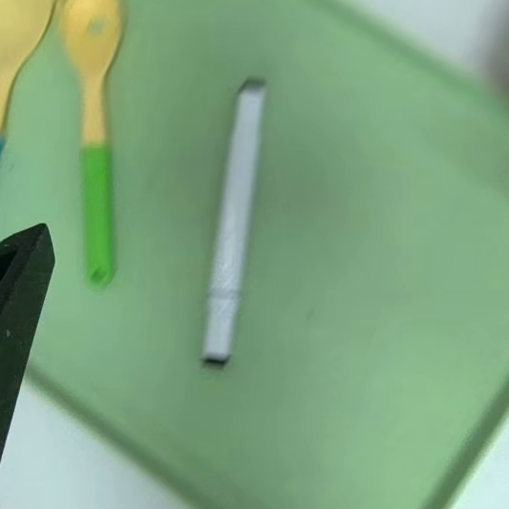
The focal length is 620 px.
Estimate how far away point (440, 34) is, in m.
0.352
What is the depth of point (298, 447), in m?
0.317
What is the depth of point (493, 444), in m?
0.314
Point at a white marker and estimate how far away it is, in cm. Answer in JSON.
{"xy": [247, 129], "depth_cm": 33.3}
